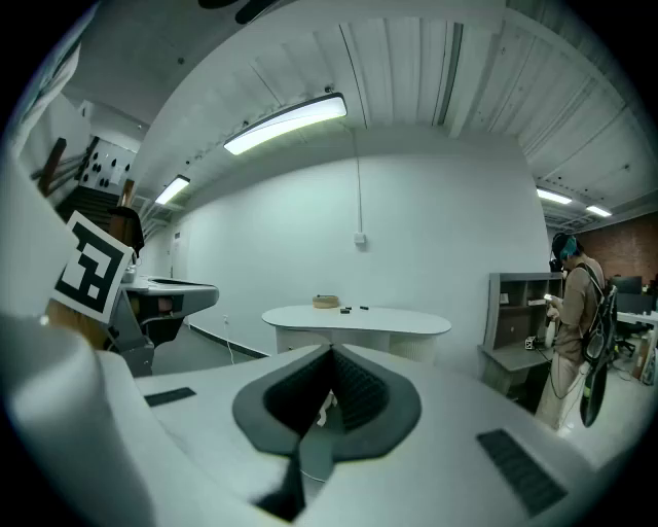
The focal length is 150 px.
<question>Depth of the table at (x=355, y=317) from the viewer?
Options: 1ft | 2ft | 3ft</question>
<answer>3ft</answer>
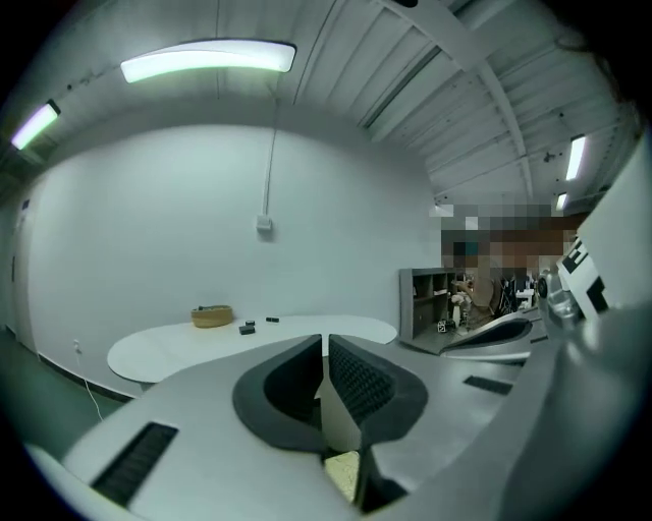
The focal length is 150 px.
<question>Depth of pixel (x=281, y=310) from the viewer?
Options: 1ft | 2ft</question>
<answer>2ft</answer>
